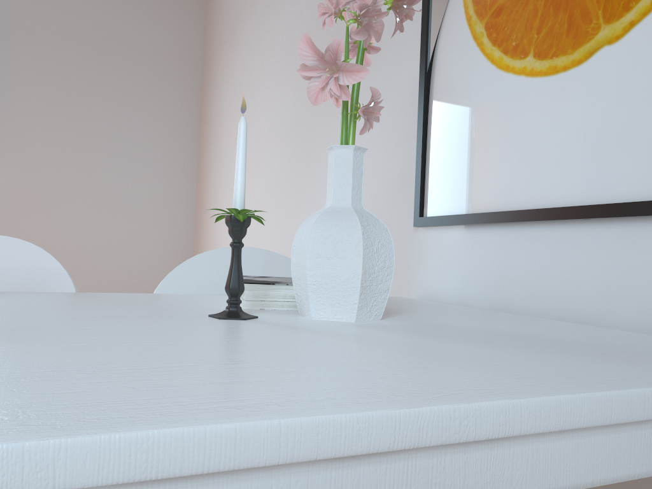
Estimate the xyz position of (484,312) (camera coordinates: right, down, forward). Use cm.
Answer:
(31, 13, 99)

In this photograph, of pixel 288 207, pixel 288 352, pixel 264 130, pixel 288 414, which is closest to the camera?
pixel 288 414

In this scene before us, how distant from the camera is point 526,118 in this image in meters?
1.00

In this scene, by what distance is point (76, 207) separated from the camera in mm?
3094

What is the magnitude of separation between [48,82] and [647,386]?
128 inches

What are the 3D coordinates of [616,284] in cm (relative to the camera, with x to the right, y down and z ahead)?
(46, 7, 84)

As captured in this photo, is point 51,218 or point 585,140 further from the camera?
point 51,218

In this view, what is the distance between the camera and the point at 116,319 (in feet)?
2.17

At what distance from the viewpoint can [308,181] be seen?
1878 mm

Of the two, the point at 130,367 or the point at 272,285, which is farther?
the point at 272,285

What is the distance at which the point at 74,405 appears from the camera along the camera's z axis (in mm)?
302

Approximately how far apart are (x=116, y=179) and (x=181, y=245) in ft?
1.72

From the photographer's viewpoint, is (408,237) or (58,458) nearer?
(58,458)

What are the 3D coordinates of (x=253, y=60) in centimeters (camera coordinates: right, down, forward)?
(-24, -78, 249)

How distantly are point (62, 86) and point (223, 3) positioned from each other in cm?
98

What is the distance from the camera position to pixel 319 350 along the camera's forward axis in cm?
51

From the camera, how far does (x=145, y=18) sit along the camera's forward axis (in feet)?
10.7

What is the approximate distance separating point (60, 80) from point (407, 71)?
2365 mm

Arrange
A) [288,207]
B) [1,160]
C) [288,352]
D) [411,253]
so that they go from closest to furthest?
[288,352], [411,253], [288,207], [1,160]

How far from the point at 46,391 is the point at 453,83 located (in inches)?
41.9

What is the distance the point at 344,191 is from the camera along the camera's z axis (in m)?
0.78

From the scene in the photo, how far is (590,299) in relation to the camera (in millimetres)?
875

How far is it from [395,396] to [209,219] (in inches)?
109
